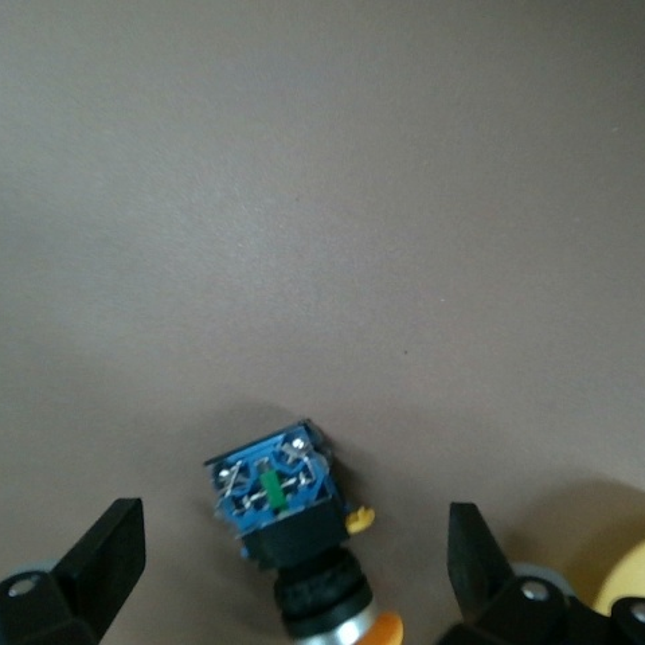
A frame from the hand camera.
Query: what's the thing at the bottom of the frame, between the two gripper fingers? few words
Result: A panel-mount switch or push button
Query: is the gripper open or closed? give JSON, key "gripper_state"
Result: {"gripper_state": "open"}
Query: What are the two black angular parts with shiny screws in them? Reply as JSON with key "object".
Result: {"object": "gripper fingers"}
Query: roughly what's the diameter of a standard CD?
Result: A standard CD is about 12 cm across.
